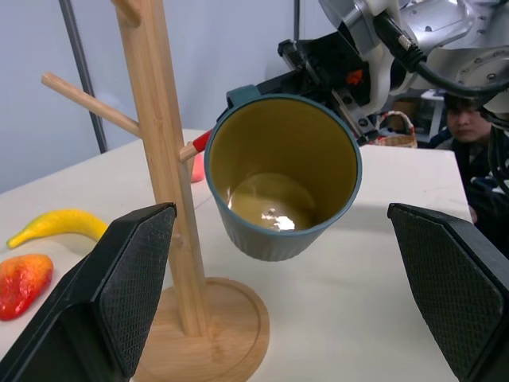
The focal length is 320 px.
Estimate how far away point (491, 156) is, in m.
0.33
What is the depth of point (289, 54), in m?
0.22
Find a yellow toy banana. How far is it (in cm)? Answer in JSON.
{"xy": [56, 224], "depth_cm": 43.9}
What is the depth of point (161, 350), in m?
0.26
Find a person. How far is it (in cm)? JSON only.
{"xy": [468, 127], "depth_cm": 105.0}
